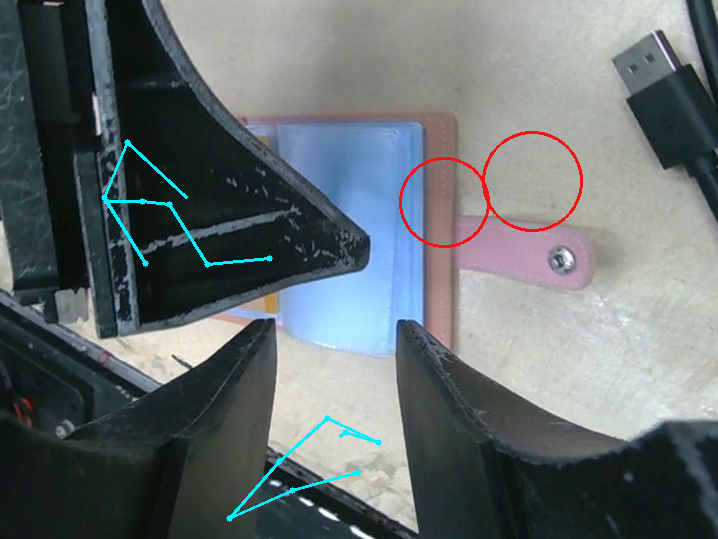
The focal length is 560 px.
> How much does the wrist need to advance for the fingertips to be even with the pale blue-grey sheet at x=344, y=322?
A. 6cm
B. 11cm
A.
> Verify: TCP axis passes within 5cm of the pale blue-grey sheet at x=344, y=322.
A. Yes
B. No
B.
